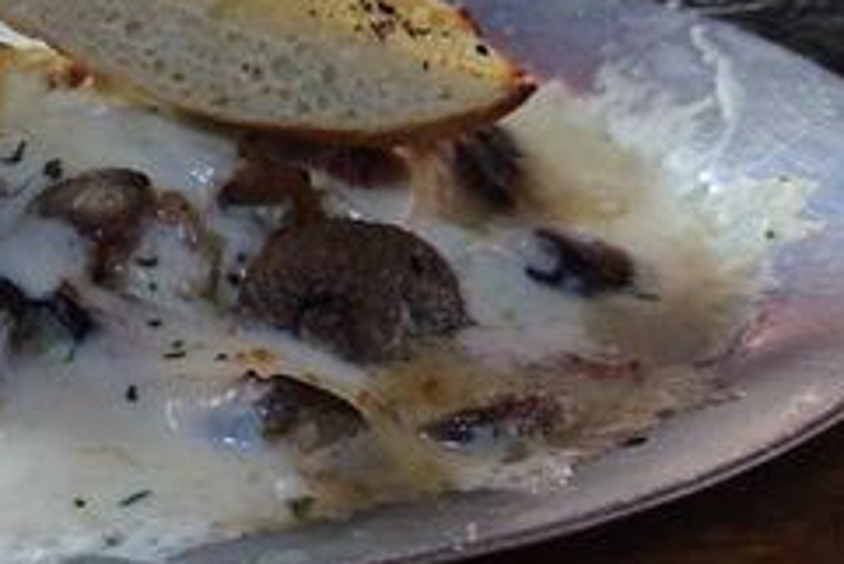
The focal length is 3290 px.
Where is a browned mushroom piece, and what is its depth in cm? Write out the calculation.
Location: (351, 289)
Opposite edges: (246, 274), (467, 313)
Size in pixels = sqrt((467 - 246)^2 + (313 - 274)^2) = 224 px
True size: about 3.2 cm
Distance from the camera = focal length * true size / size in pixels = 3290 * 3.2 / 224 = 47.0 cm
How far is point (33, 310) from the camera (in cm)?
45.9
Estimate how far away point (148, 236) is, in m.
0.467
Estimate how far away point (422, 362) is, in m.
0.464
